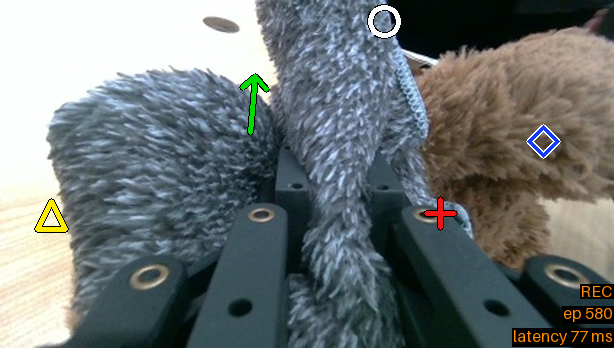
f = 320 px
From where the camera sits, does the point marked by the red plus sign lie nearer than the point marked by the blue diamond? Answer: Yes
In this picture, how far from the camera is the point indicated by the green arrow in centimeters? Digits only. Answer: 35.4
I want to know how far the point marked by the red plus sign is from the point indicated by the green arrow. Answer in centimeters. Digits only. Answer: 31.5
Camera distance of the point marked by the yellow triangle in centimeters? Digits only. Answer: 17.6
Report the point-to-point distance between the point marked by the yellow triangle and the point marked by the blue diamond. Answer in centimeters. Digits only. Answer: 25.5
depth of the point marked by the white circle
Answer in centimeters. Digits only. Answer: 10.5
